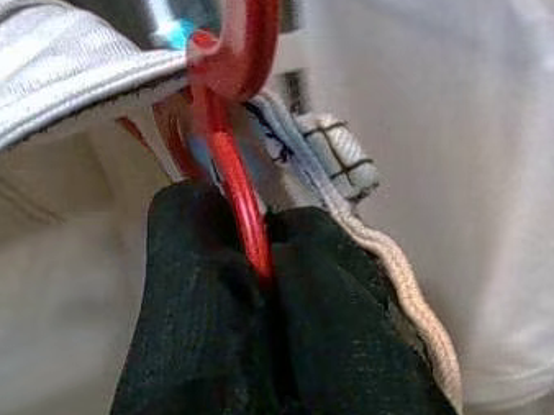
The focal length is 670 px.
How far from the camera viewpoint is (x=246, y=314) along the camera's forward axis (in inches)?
2.65

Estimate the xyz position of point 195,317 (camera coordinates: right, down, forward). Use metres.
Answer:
(-0.008, 0.011, 0.066)

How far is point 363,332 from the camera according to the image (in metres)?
0.07

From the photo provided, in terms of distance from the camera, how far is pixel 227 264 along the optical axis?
74 mm

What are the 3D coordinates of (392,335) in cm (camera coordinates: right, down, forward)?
(1.1, 1.3, 6.8)

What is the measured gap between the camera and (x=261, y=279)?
0.246ft

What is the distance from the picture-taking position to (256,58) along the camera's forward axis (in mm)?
73

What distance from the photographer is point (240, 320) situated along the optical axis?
0.217 ft

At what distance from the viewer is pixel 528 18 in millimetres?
400

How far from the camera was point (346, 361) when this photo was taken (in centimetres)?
6.4

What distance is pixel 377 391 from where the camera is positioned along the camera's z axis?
2.47 inches
